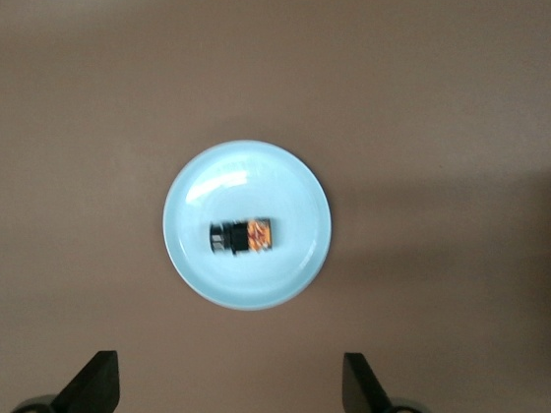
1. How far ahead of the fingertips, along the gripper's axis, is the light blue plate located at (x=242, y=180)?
0.273 m forward.
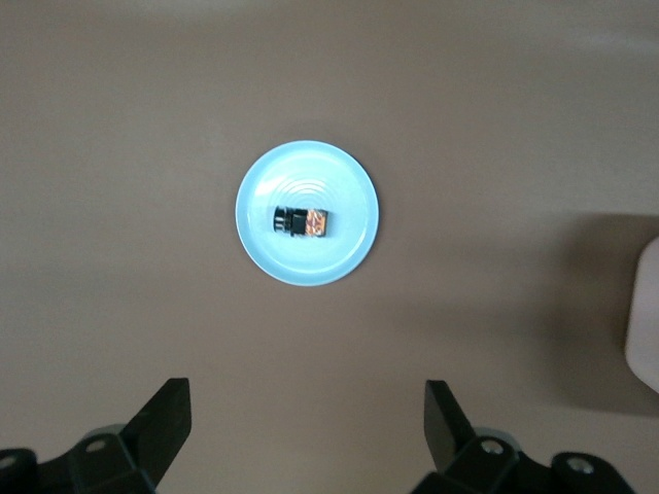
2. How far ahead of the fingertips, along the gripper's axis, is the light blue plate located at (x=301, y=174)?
0.368 m forward.
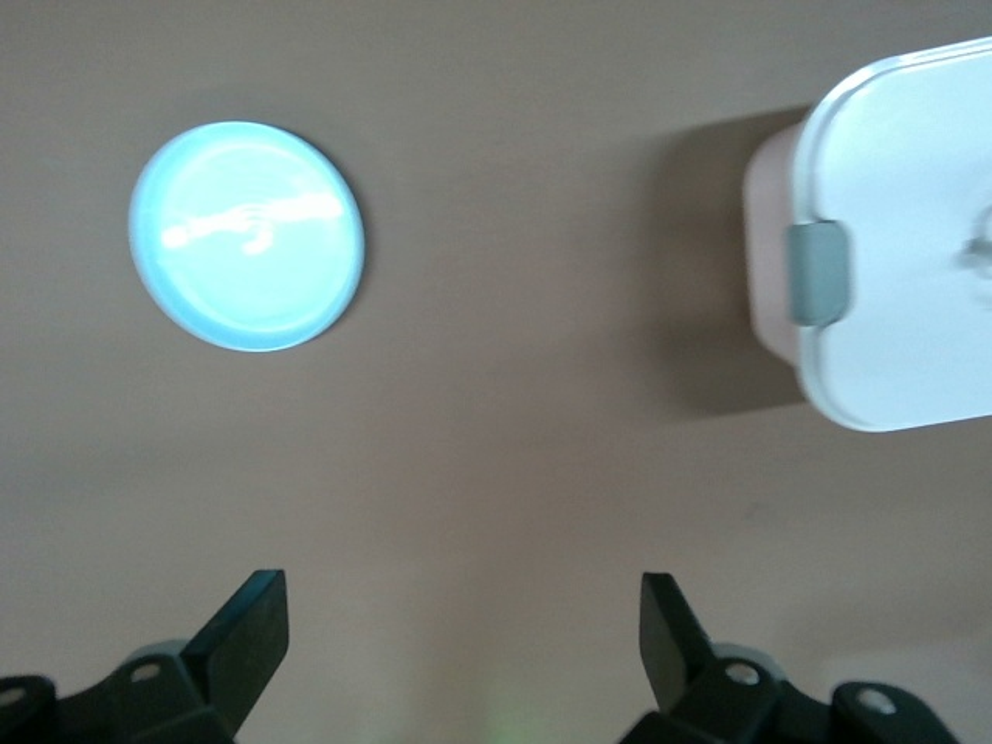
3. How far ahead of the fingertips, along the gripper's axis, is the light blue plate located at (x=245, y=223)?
0.351 m forward.
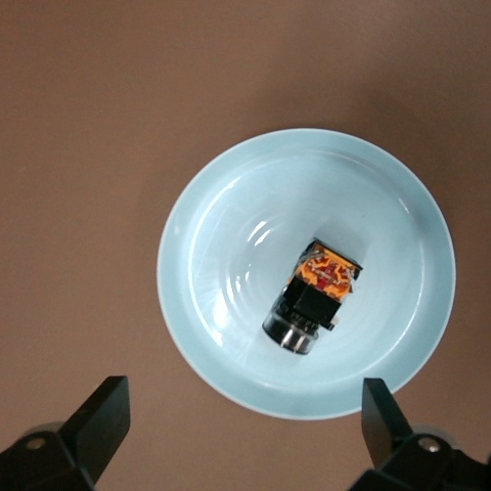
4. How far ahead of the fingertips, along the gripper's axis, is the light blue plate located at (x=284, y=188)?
0.096 m forward.
